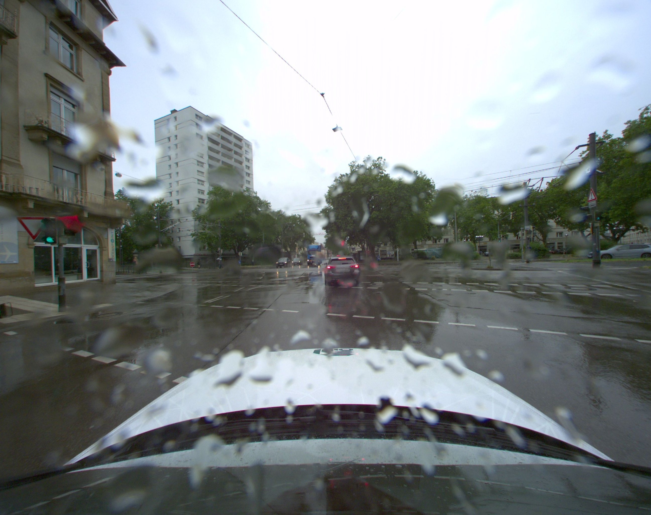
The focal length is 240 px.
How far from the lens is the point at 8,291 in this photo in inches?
437

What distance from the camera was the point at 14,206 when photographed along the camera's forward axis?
11344mm

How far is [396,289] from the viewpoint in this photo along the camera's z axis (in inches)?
393

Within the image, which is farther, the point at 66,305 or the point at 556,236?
the point at 556,236

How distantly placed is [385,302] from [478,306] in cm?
246

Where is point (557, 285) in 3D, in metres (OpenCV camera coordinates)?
(8.89, 1.13, 9.51)

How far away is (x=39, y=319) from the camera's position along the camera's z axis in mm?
6994

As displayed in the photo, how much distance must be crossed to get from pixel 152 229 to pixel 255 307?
76.0 m

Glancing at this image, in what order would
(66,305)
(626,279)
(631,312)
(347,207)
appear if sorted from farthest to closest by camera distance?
(347,207), (626,279), (66,305), (631,312)

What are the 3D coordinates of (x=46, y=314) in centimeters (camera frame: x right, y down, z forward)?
(-878, 180, 754)

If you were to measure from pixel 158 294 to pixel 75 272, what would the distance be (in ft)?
35.5

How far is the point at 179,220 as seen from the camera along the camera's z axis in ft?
237

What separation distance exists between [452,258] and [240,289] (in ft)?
120

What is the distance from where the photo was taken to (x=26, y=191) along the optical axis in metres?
11.7

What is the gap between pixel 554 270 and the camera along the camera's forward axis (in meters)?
13.9

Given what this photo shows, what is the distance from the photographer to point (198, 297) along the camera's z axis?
3029cm

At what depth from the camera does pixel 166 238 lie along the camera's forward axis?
71.1m

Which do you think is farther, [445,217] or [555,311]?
[445,217]

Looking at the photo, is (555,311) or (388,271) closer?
(555,311)

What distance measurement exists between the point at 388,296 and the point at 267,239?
5791 cm

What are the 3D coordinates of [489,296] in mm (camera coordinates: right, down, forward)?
(5102, 1286, 7795)

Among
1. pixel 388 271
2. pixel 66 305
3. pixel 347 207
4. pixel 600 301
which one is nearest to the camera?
pixel 600 301

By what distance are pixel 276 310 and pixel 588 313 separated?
756cm
